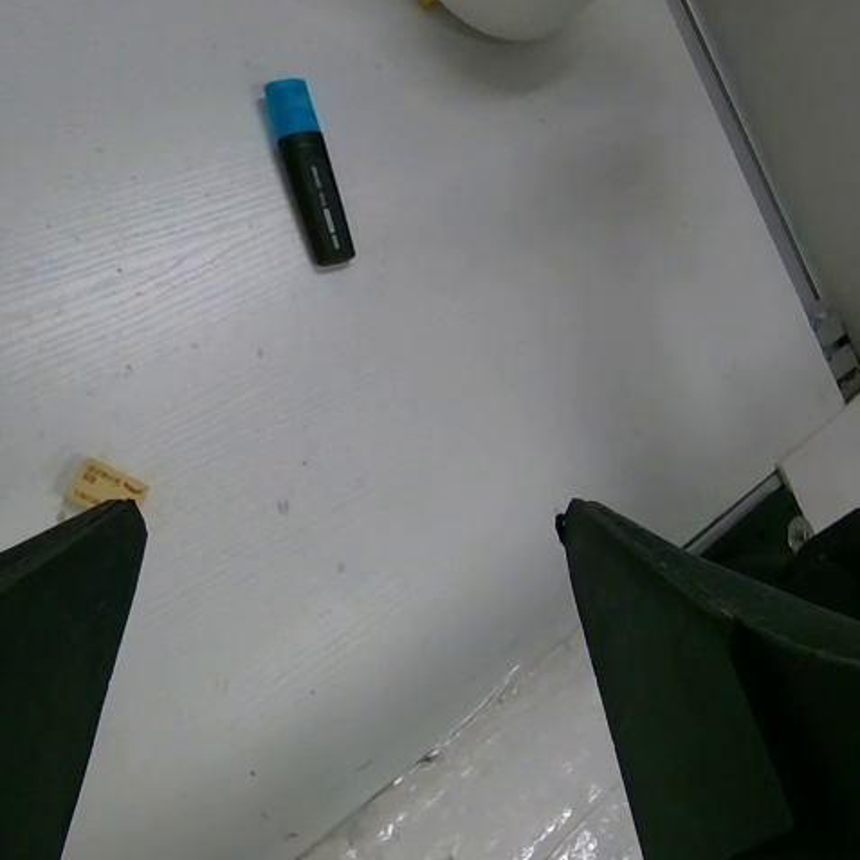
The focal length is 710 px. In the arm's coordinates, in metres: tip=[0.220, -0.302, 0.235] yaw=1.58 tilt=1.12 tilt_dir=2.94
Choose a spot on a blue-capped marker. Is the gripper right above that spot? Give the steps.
Blue-capped marker: pixel (305, 157)
Going straight down, the gripper lands at: (185, 547)
Gap right in the picture ≈ 0.051 m
Gap up in the picture ≈ 0.214 m
Picture right, in the arm's axes = (cos(yaw), sin(yaw)) = (cos(1.58), sin(1.58)) = (-0.009, 1.000)
Picture up, in the arm's axes = (-sin(yaw), cos(yaw)) = (-1.000, -0.009)
Move = gap right · picture right + gap up · picture up = 0.051 · (-0.009, 1.000) + 0.214 · (-1.000, -0.009) = (-0.214, 0.049) m
New position = tip + move = (0.220, -0.302) + (-0.214, 0.049) = (0.006, -0.253) m
Distance to move = √((-0.214)² + 0.049²) = 0.220 m
Lined up (within 0.02 m)? 0.220 ≥ 0.02, so no
